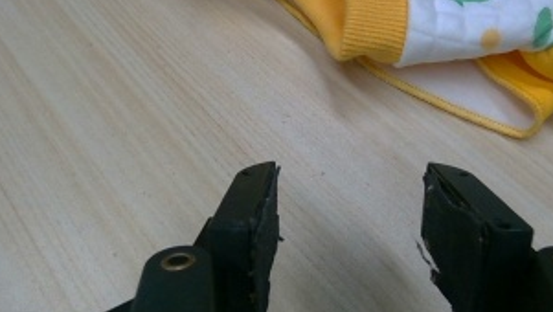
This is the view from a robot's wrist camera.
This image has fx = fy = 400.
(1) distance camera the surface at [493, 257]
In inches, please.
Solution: Estimated at 2.5 in.
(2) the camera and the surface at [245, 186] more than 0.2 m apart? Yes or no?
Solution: no
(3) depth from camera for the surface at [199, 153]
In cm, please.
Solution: Maybe 14.7 cm.
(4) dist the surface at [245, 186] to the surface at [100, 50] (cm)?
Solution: My estimate is 12.3 cm.
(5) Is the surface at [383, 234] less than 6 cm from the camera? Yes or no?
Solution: no
